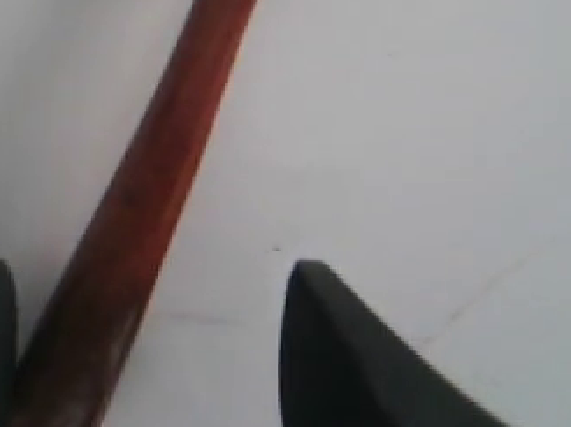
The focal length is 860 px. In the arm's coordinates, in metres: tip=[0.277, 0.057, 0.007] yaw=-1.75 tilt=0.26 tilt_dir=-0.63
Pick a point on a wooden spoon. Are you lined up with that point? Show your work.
Wooden spoon: pixel (181, 141)
Spot straight below the gripper: (141, 287)
Error right in the image ≈ 0.002 m
Error up in the image ≈ 0.027 m
Image right, in the arm's axes = (cos(yaw), sin(yaw)) = (cos(-1.75), sin(-1.75)) = (-0.178, -0.984)
Image up, in the arm's axes = (-sin(yaw), cos(yaw)) = (0.984, -0.178)
Move = error right × image right + error up × image up = 0.002 × (-0.178, -0.984) + 0.027 × (0.984, -0.178) = (0.026, -0.007) m
Goal = tip + move = (0.277, 0.057) + (0.026, -0.007) = (0.303, 0.050) m
Length of the move = √(0.026² + (-0.007)²) = 0.027 m
Lined up (within 0.02 m)? 0.027 ≥ 0.02, so no
